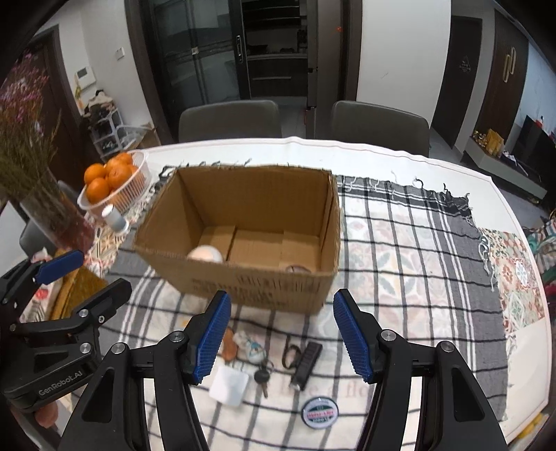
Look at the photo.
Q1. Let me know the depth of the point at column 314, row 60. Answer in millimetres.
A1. about 1104 mm

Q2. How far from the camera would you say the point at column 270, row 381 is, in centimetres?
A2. about 24.5 cm

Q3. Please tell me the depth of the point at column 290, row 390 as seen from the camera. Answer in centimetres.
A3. about 23.7 cm

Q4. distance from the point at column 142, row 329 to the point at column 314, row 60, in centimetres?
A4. about 169.7 cm

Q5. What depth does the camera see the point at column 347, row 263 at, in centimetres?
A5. about 34.9 cm

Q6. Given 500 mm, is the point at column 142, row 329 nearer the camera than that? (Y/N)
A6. Y

